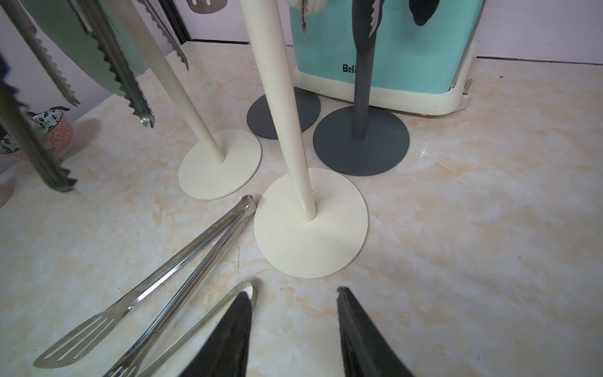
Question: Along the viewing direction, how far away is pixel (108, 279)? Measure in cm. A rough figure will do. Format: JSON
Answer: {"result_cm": 27}

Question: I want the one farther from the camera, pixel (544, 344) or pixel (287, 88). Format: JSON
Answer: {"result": "pixel (544, 344)"}

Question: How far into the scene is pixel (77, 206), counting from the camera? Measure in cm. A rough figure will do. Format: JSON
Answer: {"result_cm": 35}

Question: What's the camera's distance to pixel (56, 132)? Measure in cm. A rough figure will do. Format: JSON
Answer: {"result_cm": 40}

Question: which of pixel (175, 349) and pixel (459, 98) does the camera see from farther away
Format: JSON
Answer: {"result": "pixel (459, 98)"}

